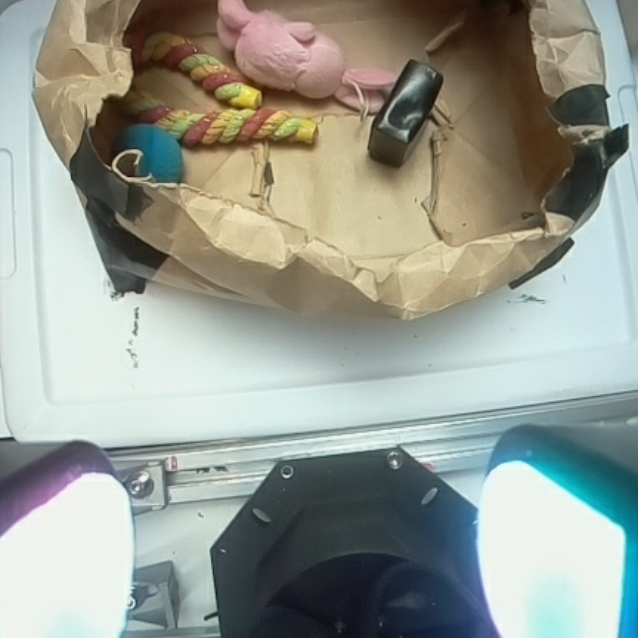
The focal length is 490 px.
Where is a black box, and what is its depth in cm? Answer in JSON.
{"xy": [406, 114], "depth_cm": 25.4}
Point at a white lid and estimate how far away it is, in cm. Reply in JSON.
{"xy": [328, 358], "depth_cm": 29.1}
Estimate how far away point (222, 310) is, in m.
0.294
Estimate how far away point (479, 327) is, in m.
0.291
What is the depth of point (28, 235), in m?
0.301
